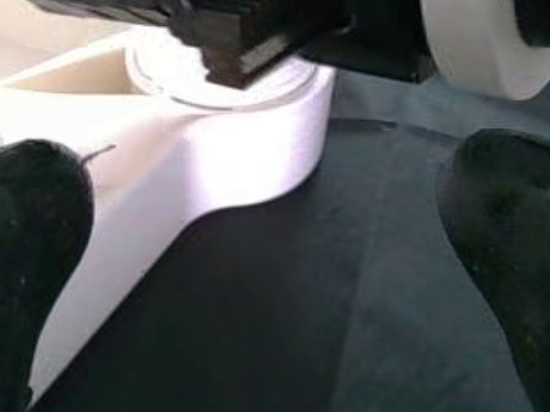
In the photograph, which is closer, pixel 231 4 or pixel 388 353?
pixel 231 4

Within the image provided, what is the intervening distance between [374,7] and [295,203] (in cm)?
12.7

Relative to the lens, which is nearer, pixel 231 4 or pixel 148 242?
pixel 231 4

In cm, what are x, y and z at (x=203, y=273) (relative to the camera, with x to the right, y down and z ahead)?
(-2.0, 1.8, 20.0)

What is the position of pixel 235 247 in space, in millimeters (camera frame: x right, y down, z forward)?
(-12, 12, 206)

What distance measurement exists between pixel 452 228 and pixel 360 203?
11.9cm

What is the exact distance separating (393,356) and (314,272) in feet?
0.10

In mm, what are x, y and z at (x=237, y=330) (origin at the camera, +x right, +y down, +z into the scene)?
(-10, 31, 187)

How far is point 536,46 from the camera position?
95 millimetres

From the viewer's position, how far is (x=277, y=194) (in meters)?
0.21

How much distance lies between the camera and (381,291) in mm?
197

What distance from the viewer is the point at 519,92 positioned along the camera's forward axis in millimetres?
99

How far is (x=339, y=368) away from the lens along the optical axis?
180 mm

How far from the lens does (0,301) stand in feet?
0.23

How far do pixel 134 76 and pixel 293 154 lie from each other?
0.05 m

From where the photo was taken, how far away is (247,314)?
0.19 meters

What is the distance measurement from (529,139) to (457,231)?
0.02 m

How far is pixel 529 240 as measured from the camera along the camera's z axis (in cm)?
8.1

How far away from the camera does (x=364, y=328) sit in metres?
0.19

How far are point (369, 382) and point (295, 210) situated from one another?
0.06 meters
